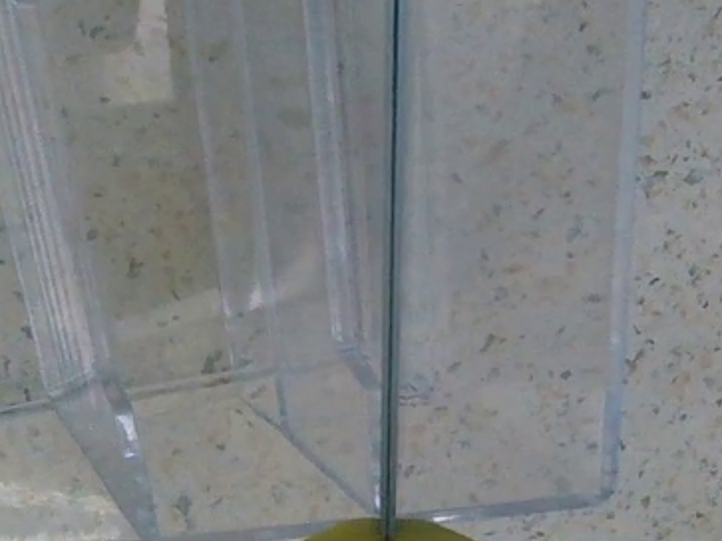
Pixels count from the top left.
Depth estimate for the point at x=38, y=118, please. Roughly is fine.
Approx. 14 centimeters.
How far off is the point at x=38, y=118 from the point at x=219, y=323? Roughly is fine.
Approx. 5 centimeters.
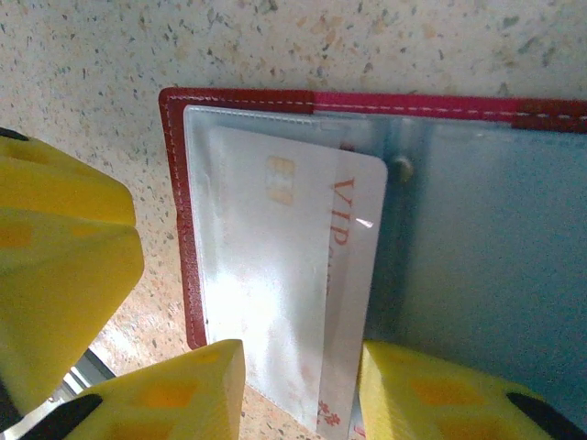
Depth estimate for the point at x=59, y=322, please. Roughly is fine.
Approx. 7 centimeters.
How far off is the point at x=255, y=148 from the point at x=416, y=374? Roughly is fine.
Approx. 7 centimeters.
